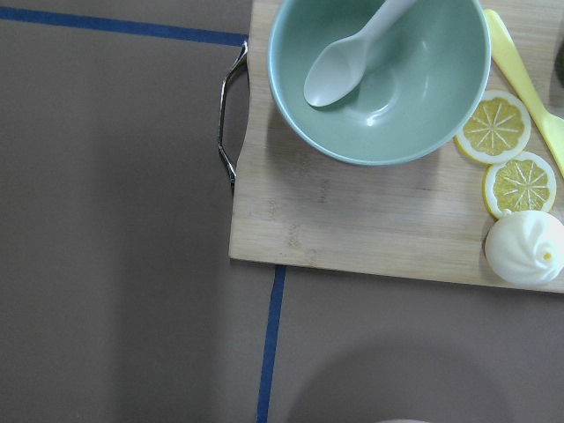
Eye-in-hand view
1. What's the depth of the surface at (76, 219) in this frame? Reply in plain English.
The distance between the lens and the surface at (76, 219) is 0.340 metres.
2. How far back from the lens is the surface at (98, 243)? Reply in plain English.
The z-distance from the camera to the surface at (98, 243) is 0.341 metres.
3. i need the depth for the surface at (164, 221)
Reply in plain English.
From the lens, the surface at (164, 221) is about 0.339 metres away.
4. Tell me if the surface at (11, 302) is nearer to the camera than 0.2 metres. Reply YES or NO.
NO
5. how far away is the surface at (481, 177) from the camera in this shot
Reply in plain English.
The camera depth at the surface at (481, 177) is 0.331 metres.
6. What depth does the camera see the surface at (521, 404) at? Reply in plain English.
Along the camera's viewing axis, the surface at (521, 404) is 0.344 metres out.
